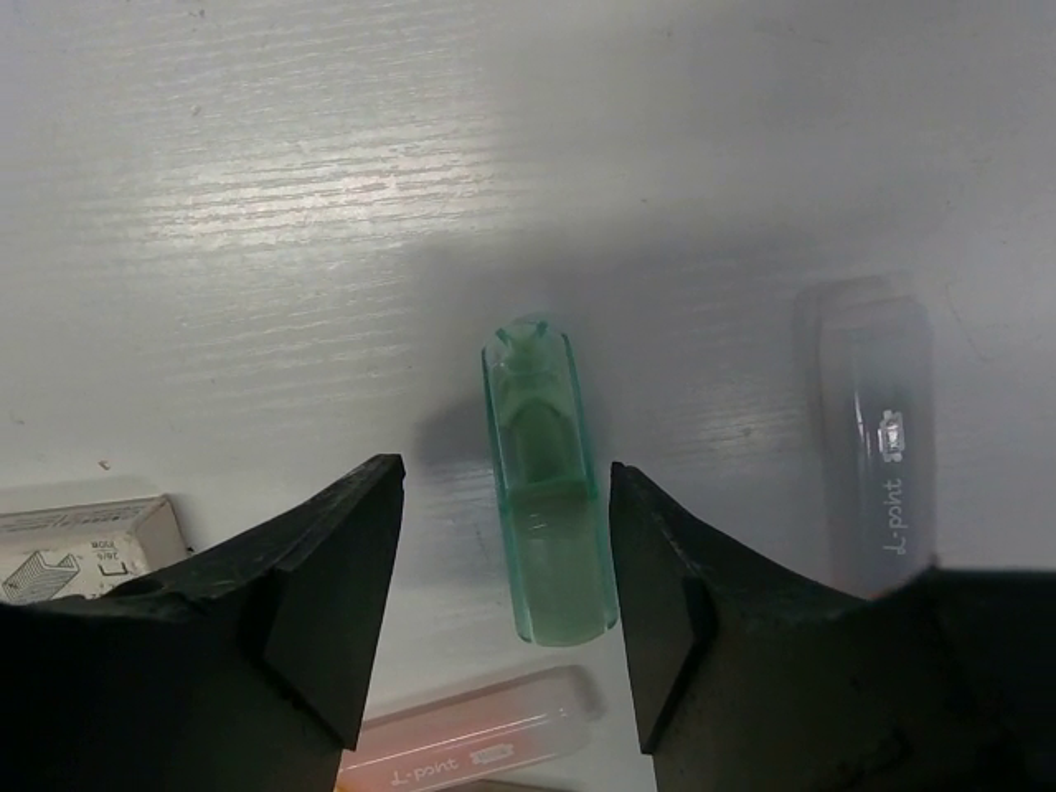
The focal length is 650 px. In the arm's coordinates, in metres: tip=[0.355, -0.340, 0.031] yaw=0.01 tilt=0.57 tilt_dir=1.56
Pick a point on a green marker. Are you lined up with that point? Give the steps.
Green marker: at (555, 532)
Spot straight below the gripper: (501, 474)
Error right in the image ~ 0.012 m
Error up in the image ~ -0.014 m
Image right, in the arm's axes = (cos(yaw), sin(yaw)) = (cos(0.01), sin(0.01)) = (1.000, 0.010)
Image up, in the arm's axes = (-sin(yaw), cos(yaw)) = (-0.010, 1.000)
Move = error right * image right + error up * image up = 0.012 * (1.000, 0.010) + (-0.014) * (-0.010, 1.000) = (0.012, -0.014) m
New position = tip + move = (0.355, -0.340) + (0.012, -0.014) = (0.367, -0.354) m
Length of the move = sqrt(0.012**2 + (-0.014)**2) = 0.018 m
Lined up (within 0.02 m)? 0.018 < 0.02, so yes
